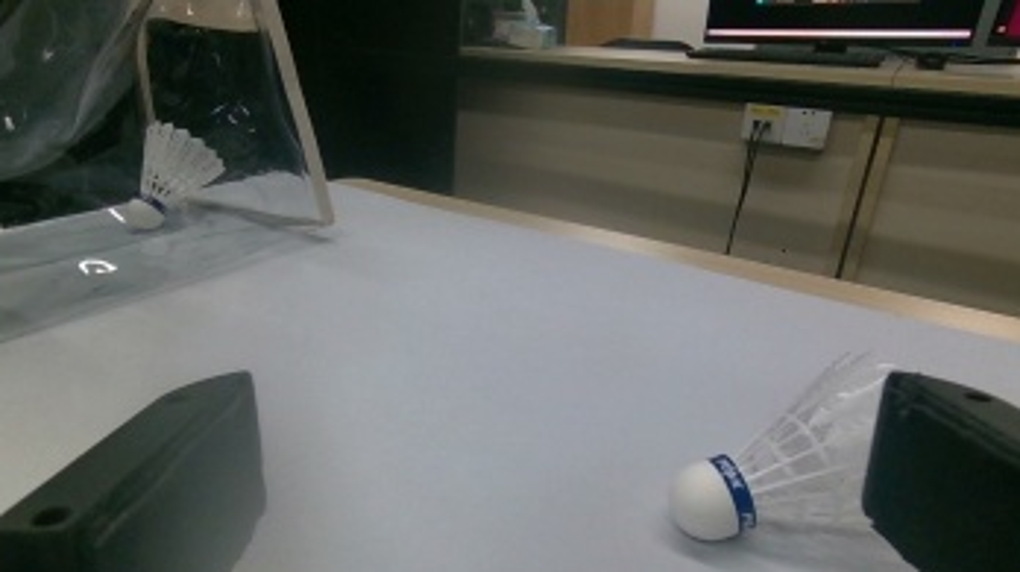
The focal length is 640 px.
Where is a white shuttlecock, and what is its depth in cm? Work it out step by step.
Location: (183, 165)
Endpoints: (124, 209), (195, 138)
Size in the image = √((195 - 124)² + (209 - 138)²) = 100 px
Actual size ≈ 6.4 cm
Depth = focal length × actual size / size in the image = 640 × 6.4 / 100 = 41.0 cm
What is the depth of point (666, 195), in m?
1.472
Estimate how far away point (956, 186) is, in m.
1.162
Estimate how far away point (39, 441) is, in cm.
25.6
